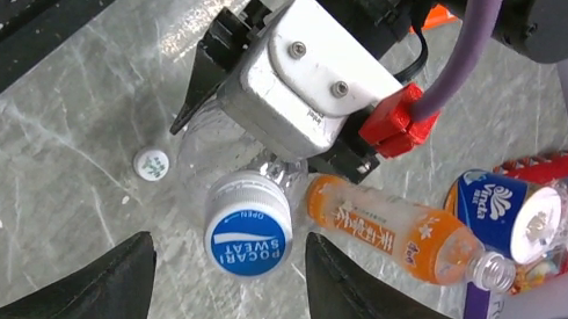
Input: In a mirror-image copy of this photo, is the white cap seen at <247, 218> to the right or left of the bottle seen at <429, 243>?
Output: right
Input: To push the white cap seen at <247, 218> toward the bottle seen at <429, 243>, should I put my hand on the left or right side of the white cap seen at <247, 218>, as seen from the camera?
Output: left
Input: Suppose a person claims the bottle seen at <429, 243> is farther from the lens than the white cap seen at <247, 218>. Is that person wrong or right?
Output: right
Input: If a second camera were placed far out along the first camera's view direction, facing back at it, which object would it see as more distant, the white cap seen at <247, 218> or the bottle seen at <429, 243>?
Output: the white cap
